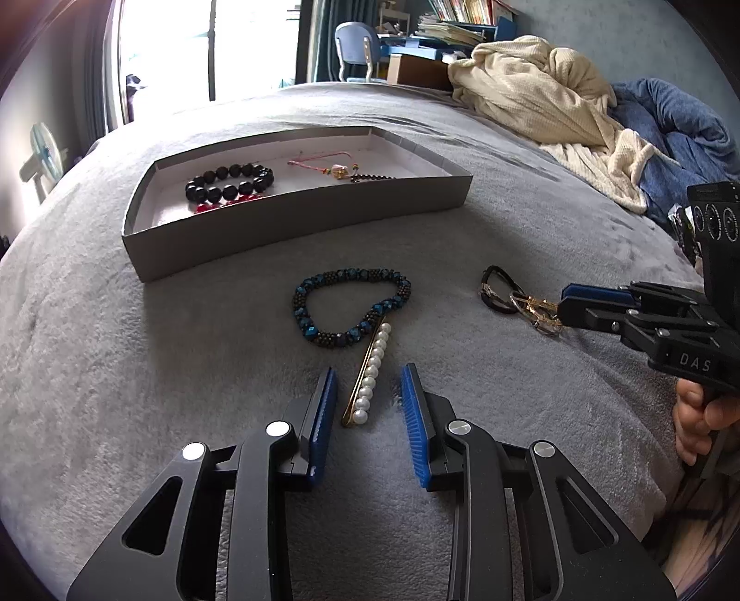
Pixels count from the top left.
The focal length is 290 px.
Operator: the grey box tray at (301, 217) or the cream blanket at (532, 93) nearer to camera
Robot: The grey box tray.
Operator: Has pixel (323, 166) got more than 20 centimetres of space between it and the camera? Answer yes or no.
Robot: Yes.
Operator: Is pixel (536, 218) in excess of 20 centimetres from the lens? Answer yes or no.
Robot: Yes.
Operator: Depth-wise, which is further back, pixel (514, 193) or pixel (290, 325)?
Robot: Pixel (514, 193).
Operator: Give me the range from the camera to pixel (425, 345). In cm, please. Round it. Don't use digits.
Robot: Fourteen centimetres.
